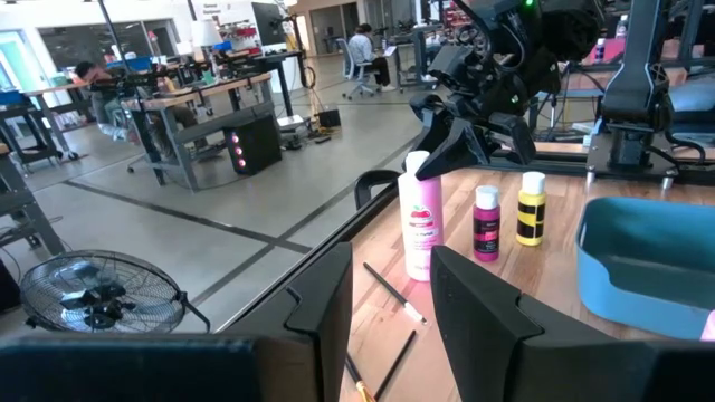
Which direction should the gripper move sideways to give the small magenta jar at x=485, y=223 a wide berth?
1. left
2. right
1.
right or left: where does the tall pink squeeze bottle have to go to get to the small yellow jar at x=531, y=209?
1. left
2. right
2.
